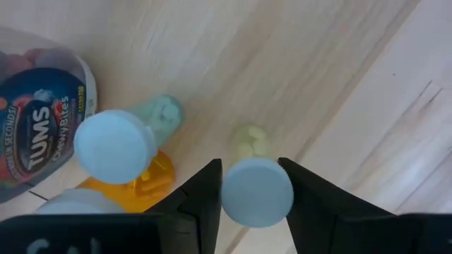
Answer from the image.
To reach the orange vial @ (145,185) starting at the small yellow vial @ (246,141), which would be the wrong way to move in the image, left or right?
right
To push the white cap @ (258,192) away from the teal vial @ (164,112), should I put my hand on the left or right side of the white cap @ (258,192), as seen from the camera?
left
To slide the white cap @ (258,192) toward the orange vial @ (145,185), which way should I push it, right or left, from the camera's view?
left
Is the x-value of the teal vial @ (164,112) larger than that of the small yellow vial @ (246,141) in the image?
no
Would the camera flash's light be weaker by the time it reached the white cap @ (258,192) than at the teal vial @ (164,112)?
no
